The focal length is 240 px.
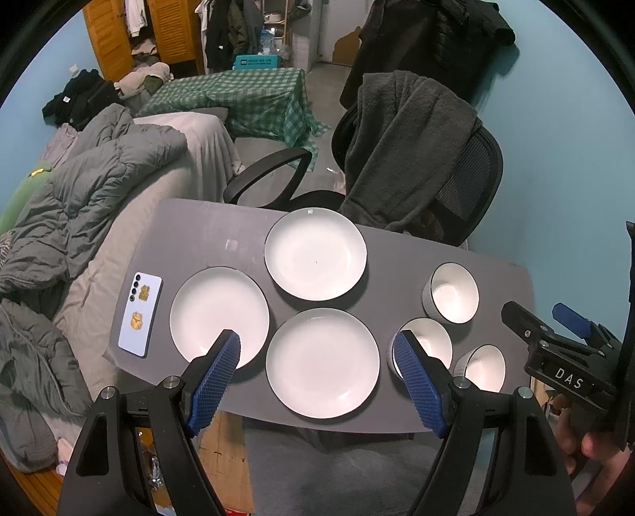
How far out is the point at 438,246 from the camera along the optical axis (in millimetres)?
455

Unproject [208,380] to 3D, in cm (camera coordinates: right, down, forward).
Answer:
(-4.1, 4.2, 7.9)

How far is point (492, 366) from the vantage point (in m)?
0.339

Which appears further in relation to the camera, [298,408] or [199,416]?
[298,408]

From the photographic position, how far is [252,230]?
43.7 centimetres

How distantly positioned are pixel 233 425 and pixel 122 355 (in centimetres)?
76.2

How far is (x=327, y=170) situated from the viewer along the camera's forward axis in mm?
1354

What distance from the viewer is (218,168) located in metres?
1.066

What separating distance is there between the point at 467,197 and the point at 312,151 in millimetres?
1170

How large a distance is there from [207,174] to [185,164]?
0.161 meters

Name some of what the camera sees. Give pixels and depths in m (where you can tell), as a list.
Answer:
- grey duvet (79, 190)
- light blue phone (141, 313): 0.358 m
- dark garment (404, 151): 0.494 m
- grey table (190, 222): 0.434 m

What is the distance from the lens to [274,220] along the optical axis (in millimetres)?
448

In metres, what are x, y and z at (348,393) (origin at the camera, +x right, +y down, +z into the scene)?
(0.050, 0.192, 0.338)

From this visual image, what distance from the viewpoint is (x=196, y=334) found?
35.7 centimetres

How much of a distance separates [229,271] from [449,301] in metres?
0.393

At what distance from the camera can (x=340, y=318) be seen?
371 mm

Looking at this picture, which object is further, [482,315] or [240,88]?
[240,88]

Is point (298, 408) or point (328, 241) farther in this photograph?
point (328, 241)
